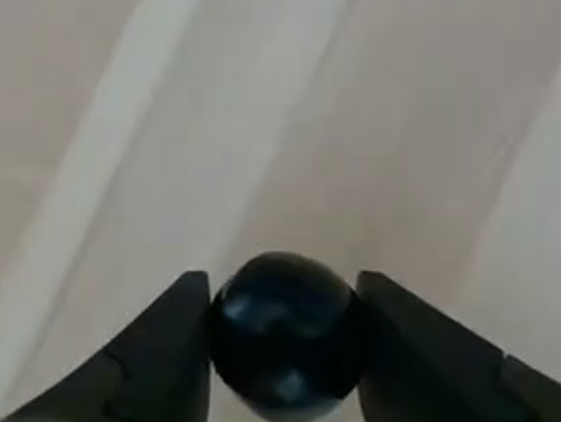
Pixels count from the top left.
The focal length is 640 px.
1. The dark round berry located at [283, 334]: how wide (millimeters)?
About 23 mm
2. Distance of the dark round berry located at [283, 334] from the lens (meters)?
About 0.087 m
